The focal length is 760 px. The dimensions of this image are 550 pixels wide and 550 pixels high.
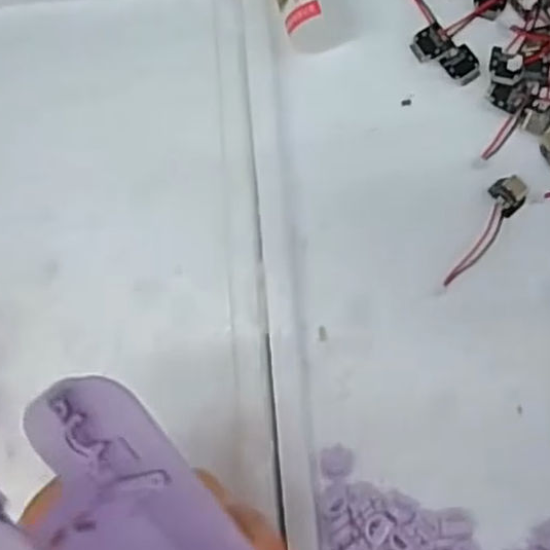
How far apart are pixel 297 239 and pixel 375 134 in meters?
0.05

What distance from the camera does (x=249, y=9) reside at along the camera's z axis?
0.927 ft

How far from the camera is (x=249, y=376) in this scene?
0.877ft

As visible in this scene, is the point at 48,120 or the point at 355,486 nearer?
the point at 355,486

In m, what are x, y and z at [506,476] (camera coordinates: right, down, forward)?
(0.079, 0.069, 0.259)

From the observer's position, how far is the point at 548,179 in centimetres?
26.7

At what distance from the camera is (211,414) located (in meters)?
0.27

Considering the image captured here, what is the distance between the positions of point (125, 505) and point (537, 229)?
0.16 meters

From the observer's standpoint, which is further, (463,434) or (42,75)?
(42,75)

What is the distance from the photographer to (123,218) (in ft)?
0.95

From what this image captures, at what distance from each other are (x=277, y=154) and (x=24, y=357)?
11.5 centimetres

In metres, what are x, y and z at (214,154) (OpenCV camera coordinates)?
(-0.022, -0.044, 0.278)

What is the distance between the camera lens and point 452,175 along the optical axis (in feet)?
0.89

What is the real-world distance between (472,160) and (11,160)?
0.17 m

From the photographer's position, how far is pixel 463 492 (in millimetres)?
262

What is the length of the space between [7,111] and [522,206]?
0.647 ft

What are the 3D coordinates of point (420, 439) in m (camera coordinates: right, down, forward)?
(0.051, 0.057, 0.265)

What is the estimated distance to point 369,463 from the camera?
0.27m

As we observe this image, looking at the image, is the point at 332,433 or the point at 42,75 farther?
the point at 42,75

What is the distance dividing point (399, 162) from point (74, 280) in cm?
12.6

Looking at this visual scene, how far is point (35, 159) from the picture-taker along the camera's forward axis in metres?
0.30
